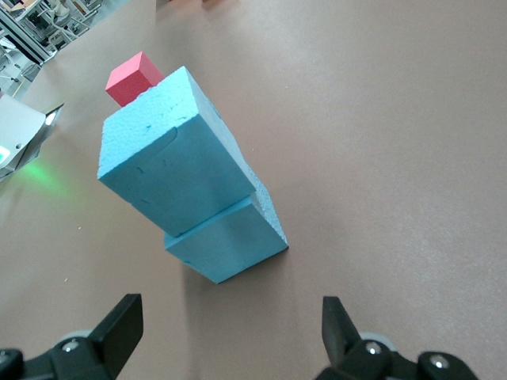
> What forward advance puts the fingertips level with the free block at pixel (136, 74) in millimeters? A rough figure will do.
281 mm
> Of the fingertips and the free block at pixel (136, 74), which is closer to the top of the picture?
The free block at pixel (136, 74)
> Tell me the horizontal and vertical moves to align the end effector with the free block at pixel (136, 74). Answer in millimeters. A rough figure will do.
Left by 150 mm, up by 189 mm
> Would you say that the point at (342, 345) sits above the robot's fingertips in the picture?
No
